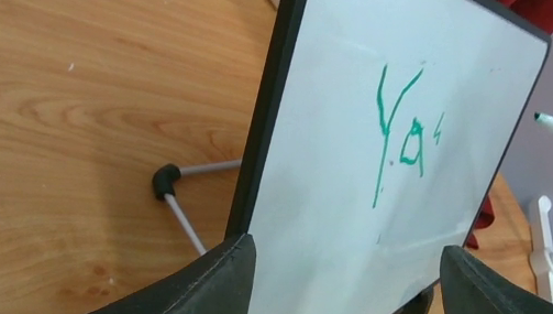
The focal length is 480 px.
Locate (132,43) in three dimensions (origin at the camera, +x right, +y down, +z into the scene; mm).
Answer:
(-97, -77, 352)

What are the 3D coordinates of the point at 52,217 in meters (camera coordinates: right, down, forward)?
(-0.106, 0.030, 0.243)

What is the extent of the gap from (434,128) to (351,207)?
6.8 centimetres

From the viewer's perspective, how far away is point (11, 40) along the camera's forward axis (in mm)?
289

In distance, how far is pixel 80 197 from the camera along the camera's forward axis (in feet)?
0.847

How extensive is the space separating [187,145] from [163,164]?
0.028m

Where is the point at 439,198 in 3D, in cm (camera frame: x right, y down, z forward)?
(10.1, 2.6, 28.2)

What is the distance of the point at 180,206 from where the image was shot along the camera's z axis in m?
0.295

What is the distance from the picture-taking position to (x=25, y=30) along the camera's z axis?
29.9 cm

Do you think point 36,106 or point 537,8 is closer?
point 36,106

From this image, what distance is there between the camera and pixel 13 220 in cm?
23.1

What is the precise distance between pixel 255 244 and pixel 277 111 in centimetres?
4.5

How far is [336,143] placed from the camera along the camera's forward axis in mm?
166

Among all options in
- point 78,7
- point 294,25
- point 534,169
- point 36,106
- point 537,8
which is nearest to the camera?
point 294,25

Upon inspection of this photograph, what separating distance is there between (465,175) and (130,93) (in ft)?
0.738

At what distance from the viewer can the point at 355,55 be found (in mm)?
154

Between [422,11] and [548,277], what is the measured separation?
1.863ft

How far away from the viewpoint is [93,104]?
29.9cm

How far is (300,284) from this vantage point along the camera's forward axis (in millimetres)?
190

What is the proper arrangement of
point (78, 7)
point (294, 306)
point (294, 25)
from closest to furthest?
1. point (294, 25)
2. point (294, 306)
3. point (78, 7)

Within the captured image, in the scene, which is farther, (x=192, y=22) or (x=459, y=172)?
(x=192, y=22)

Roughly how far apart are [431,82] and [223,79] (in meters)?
0.222

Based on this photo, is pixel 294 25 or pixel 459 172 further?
pixel 459 172
